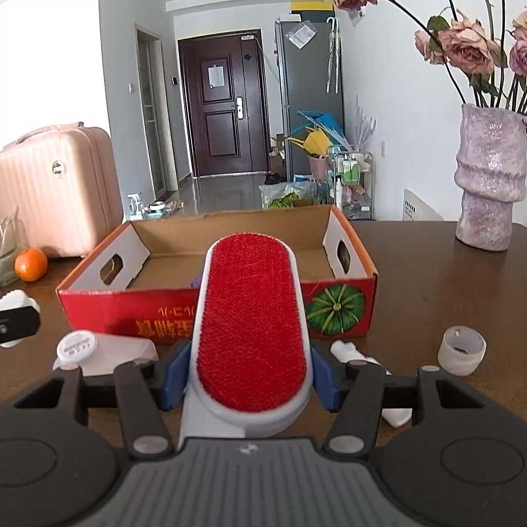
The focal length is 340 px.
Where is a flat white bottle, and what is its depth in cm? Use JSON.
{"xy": [101, 350], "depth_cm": 26.9}
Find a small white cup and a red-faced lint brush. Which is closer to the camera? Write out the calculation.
Small white cup: pixel (462, 350), depth ~ 26.9 cm
Red-faced lint brush: pixel (249, 317), depth ~ 14.2 cm
Compare the depths: 14.2 < 26.9
Closer to the camera: red-faced lint brush
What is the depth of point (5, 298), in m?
0.18
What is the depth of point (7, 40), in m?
2.00
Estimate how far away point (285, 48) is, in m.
2.47
